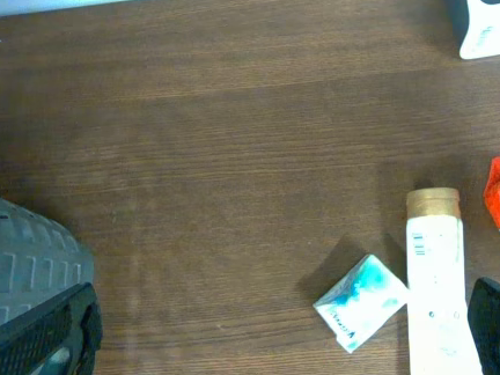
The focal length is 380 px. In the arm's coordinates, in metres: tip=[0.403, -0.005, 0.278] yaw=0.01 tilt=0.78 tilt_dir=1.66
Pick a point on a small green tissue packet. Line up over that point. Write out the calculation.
Small green tissue packet: at (367, 296)
Going straight down, the gripper lands at: (307, 294)
Error right in the image ≈ 0.054 m
Error up in the image ≈ -0.002 m
Image right, in the arm's axes = (cos(yaw), sin(yaw)) = (cos(0.01), sin(0.01)) = (1.000, 0.010)
Image up, in the arm's axes = (-sin(yaw), cos(yaw)) = (-0.010, 1.000)
Move = error right · image right + error up · image up = 0.054 · (1.000, 0.010) + (-0.002) · (-0.010, 1.000) = (0.054, -0.001) m
Target = tip + move = (0.403, -0.005) + (0.054, -0.001) = (0.457, -0.006) m
Length of the move = √(0.054² + (-0.001)²) = 0.054 m
Lined up to begin with (within 0.02 m)? 0.054 ≥ 0.02, so no
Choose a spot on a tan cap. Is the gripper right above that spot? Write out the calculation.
Tan cap: at (431, 201)
Going straight down, the gripper lands at: (307, 294)
Error right in the image ≈ 0.118 m
Error up in the image ≈ 0.084 m
Image right, in the arm's axes = (cos(yaw), sin(yaw)) = (cos(0.01), sin(0.01)) = (1.000, 0.010)
Image up, in the arm's axes = (-sin(yaw), cos(yaw)) = (-0.010, 1.000)
Move = error right · image right + error up · image up = 0.118 · (1.000, 0.010) + 0.084 · (-0.010, 1.000) = (0.117, 0.085) m
Target = tip + move = (0.403, -0.005) + (0.117, 0.085) = (0.520, 0.080) m
Length of the move = √(0.117² + 0.085²) = 0.145 m
Lined up (within 0.02 m)? 0.145 ≥ 0.02, so no
